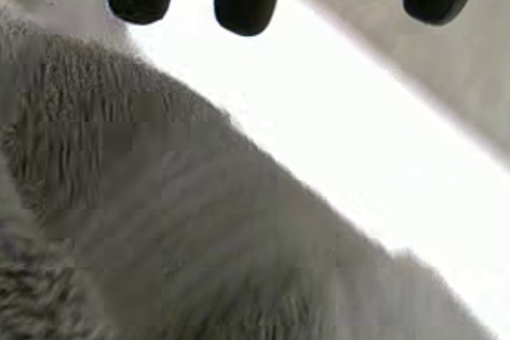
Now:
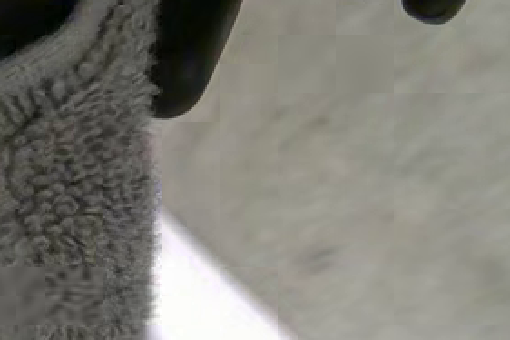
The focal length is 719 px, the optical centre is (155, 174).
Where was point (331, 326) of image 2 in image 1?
out of view
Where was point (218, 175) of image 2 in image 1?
[459, 25]
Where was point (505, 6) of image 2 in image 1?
out of view
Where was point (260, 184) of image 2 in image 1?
out of view
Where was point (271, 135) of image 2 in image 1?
out of view
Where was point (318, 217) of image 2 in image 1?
out of view
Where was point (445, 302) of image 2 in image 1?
out of view
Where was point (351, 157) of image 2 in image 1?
out of view
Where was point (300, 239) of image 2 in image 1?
out of view
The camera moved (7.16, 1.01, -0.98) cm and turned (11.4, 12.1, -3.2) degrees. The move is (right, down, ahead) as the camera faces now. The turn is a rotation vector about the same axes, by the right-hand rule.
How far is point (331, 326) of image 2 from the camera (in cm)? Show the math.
Match in image 1: out of view, so can't triangulate
Estimated depth ≈ 63.8 cm
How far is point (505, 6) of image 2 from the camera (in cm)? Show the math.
Match in image 1: out of view, so can't triangulate
Estimated depth ≈ 57.9 cm
